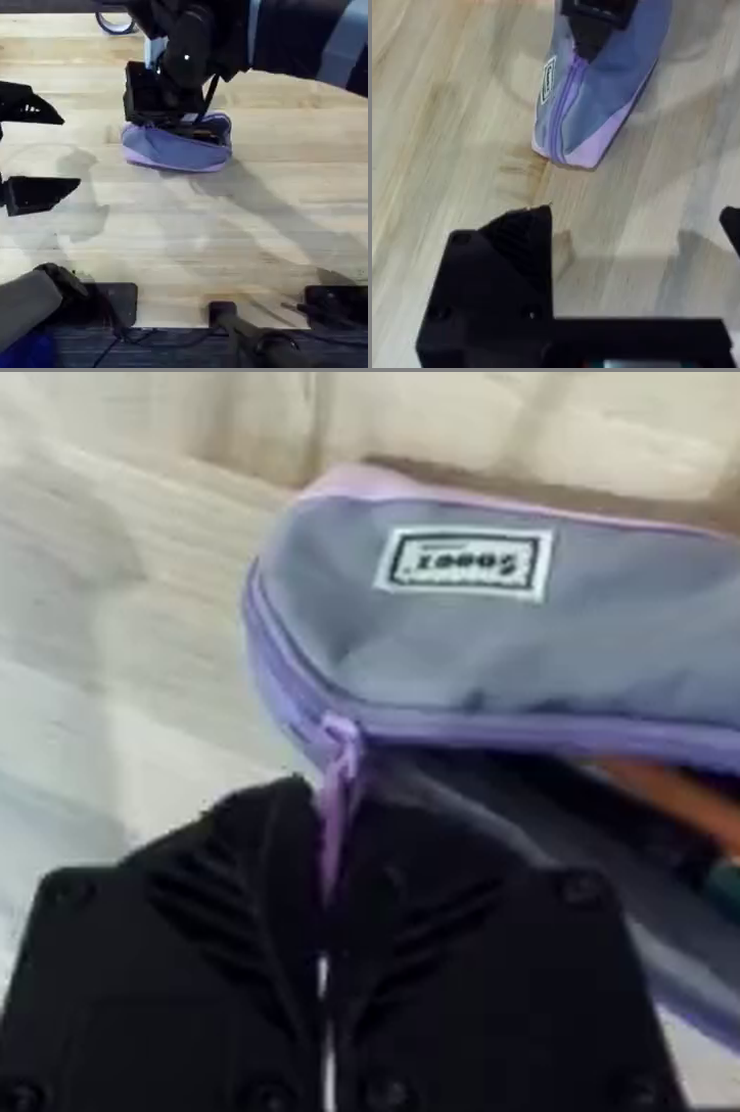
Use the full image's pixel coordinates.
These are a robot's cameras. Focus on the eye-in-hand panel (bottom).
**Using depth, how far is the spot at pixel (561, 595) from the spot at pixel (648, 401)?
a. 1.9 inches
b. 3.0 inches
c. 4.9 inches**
b. 3.0 inches

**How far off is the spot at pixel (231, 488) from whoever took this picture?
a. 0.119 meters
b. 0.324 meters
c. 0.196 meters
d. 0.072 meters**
b. 0.324 meters

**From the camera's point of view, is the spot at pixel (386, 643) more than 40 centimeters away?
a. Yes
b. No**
b. No

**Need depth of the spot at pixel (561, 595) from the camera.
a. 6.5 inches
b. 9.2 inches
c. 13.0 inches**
b. 9.2 inches

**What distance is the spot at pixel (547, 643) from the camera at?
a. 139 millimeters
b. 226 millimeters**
b. 226 millimeters

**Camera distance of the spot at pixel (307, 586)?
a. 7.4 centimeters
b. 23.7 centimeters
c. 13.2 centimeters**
b. 23.7 centimeters

